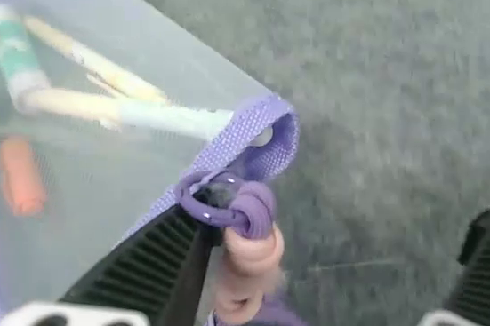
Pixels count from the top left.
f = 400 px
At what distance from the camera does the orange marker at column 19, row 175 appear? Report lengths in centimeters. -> 18.1cm
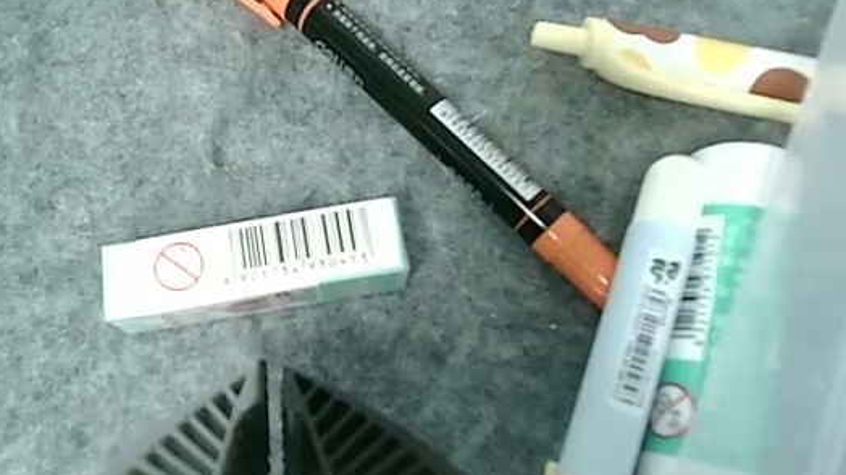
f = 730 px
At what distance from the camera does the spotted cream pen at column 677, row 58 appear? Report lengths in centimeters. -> 15.1cm
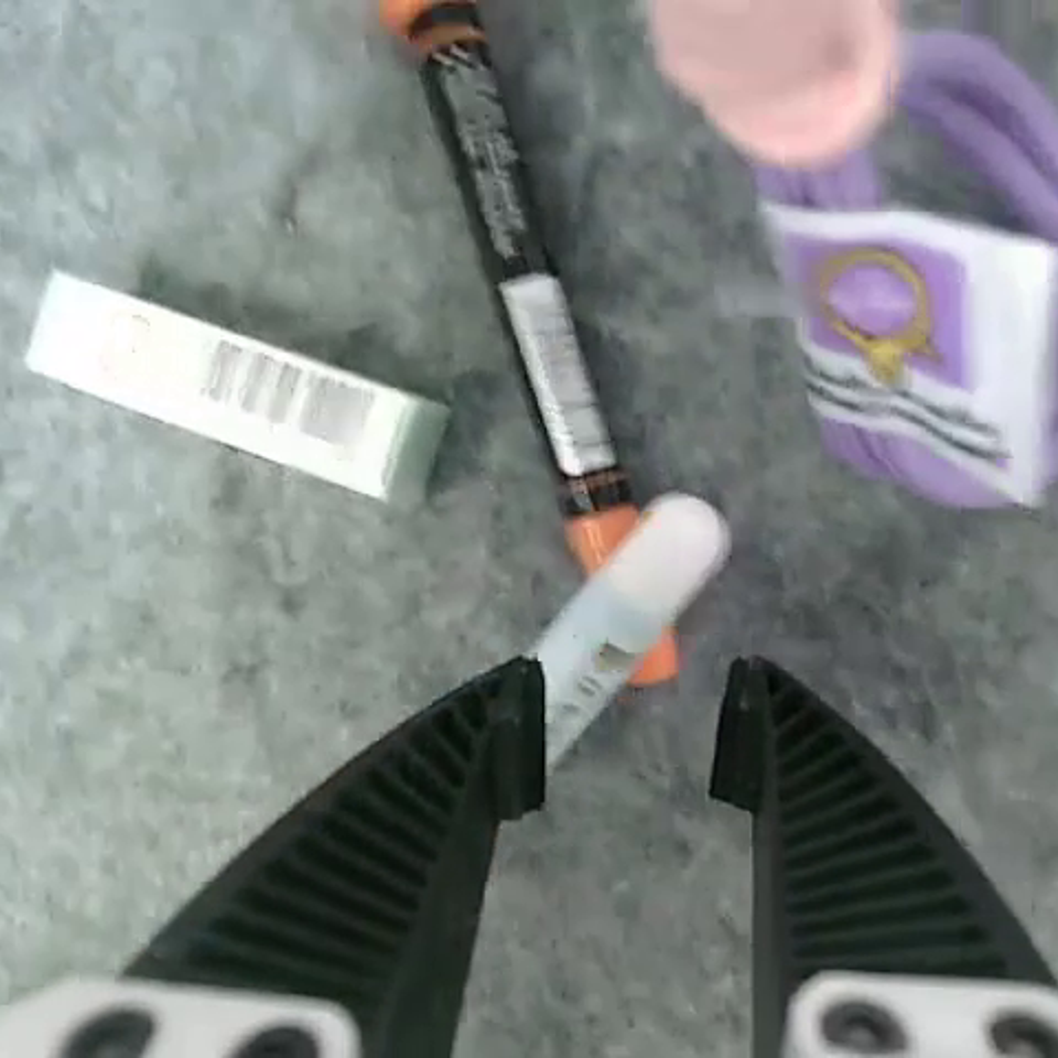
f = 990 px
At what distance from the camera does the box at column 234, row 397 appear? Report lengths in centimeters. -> 14.3cm
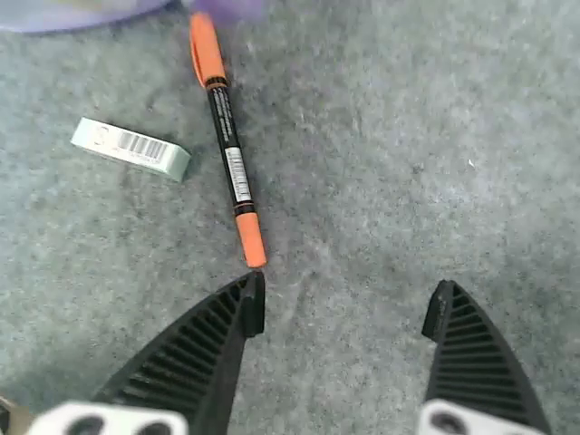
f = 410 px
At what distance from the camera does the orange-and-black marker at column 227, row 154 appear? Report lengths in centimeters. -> 20.6cm
